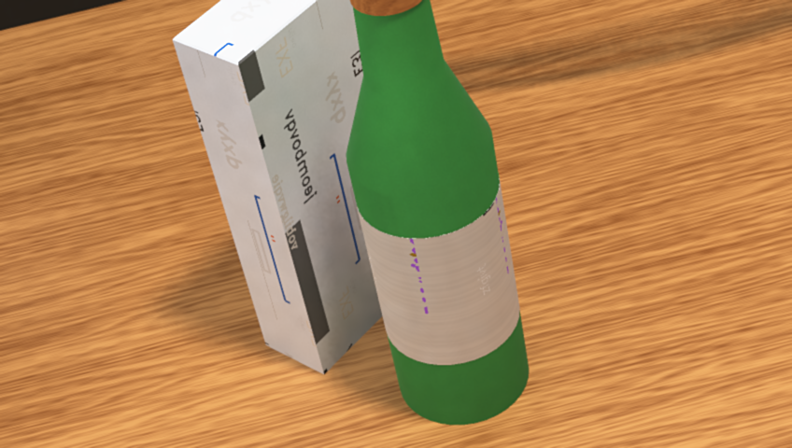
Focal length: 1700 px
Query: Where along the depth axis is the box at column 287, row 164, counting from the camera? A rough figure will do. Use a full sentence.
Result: The z-distance from the camera to the box at column 287, row 164 is 0.72 m.
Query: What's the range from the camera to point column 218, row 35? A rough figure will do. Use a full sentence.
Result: Point column 218, row 35 lies at roughly 0.69 m from the camera.
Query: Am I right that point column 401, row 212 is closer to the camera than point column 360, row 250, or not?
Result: yes
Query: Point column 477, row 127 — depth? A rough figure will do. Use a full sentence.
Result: From the viewpoint of this photo, point column 477, row 127 is 0.67 m away.
